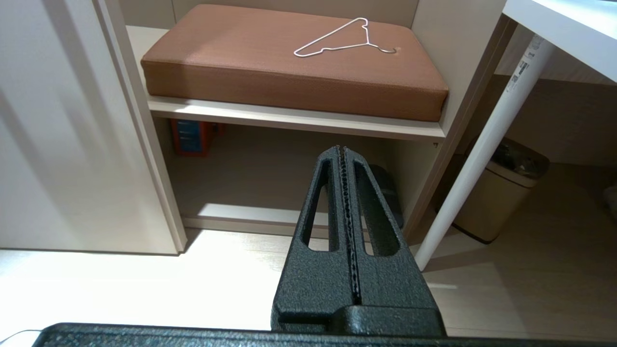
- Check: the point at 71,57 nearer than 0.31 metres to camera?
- No
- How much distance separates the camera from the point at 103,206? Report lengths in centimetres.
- 74.1 centimetres
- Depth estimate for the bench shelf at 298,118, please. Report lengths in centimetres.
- 69.4 centimetres
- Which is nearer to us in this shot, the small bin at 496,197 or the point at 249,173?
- The small bin at 496,197
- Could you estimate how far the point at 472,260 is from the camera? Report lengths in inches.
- 36.8 inches
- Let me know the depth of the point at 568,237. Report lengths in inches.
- 40.3 inches
